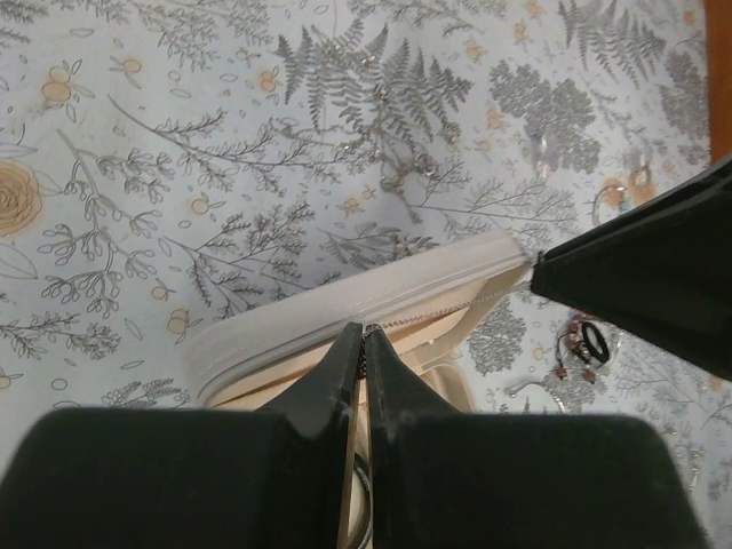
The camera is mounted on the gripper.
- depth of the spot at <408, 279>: 17.6 cm
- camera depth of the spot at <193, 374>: 14.4 cm
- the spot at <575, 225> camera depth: 37.9 cm
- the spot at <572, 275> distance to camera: 18.0 cm
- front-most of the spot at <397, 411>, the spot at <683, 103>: The spot at <397, 411>
